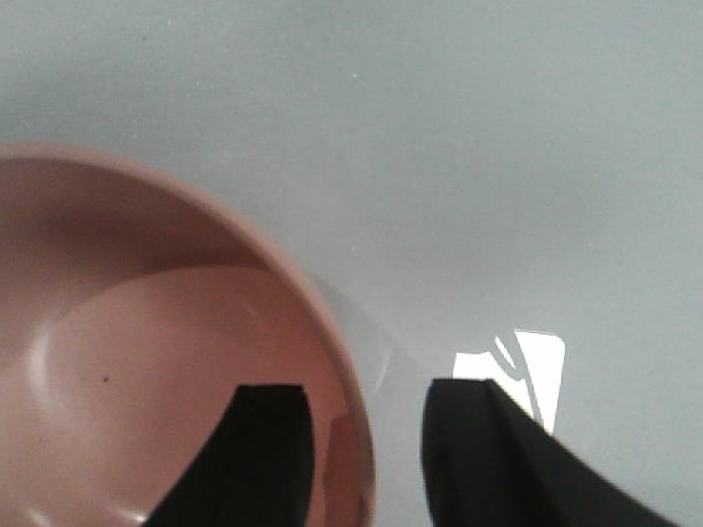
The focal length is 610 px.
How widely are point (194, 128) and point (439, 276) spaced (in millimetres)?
84

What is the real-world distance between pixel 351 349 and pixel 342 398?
1.6cm

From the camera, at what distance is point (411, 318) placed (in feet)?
0.599

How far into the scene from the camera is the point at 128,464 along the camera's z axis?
0.600 feet

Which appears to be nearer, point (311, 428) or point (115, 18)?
point (311, 428)

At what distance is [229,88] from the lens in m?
0.176

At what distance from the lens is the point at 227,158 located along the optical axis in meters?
0.179

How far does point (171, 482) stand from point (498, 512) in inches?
4.99

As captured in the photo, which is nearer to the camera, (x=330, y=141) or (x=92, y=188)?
(x=92, y=188)

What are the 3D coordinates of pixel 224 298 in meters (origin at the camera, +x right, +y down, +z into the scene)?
(-0.036, 0.010, 0.176)

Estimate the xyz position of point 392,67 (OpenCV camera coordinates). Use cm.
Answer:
(1.2, -5.5, 17.2)

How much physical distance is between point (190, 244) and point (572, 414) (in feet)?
0.398

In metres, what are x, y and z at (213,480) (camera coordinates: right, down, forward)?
(-0.019, 0.029, 0.084)

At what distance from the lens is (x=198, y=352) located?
7.00 inches

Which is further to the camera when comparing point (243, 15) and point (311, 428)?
point (243, 15)

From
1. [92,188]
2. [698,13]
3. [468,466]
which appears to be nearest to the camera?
[468,466]

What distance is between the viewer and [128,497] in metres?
0.182

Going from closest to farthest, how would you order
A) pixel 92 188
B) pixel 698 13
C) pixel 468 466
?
pixel 468 466
pixel 92 188
pixel 698 13

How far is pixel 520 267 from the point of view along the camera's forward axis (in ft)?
0.583

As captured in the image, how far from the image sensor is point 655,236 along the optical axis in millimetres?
174

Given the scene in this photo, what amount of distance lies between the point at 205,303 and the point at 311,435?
85mm

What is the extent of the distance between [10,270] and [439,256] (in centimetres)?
11.7

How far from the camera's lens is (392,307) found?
0.182m
